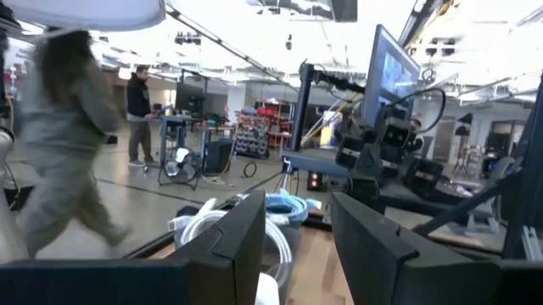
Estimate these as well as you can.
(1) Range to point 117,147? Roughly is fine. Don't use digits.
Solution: Four hundred forty-seven centimetres
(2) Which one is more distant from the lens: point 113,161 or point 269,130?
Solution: Point 269,130
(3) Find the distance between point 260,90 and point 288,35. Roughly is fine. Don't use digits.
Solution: Ninety-five centimetres
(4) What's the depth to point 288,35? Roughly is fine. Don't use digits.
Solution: Four hundred seventeen centimetres
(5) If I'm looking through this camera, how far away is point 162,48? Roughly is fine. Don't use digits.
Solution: Four hundred fifty centimetres
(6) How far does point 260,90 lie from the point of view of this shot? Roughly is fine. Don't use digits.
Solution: Four hundred fifty-five centimetres
